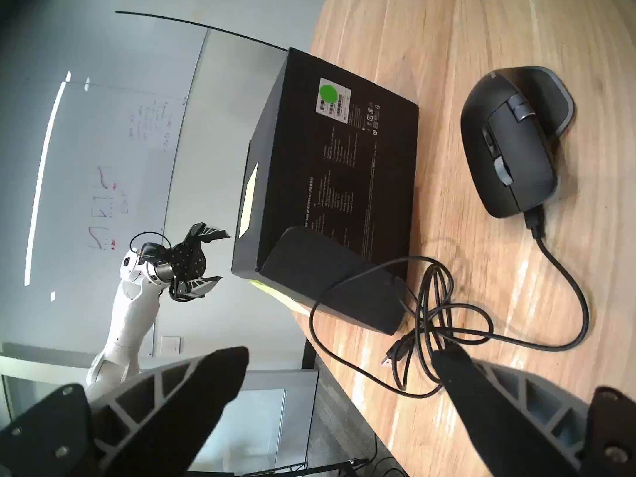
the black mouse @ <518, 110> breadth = 66 millimeters
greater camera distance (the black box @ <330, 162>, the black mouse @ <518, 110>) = The black box
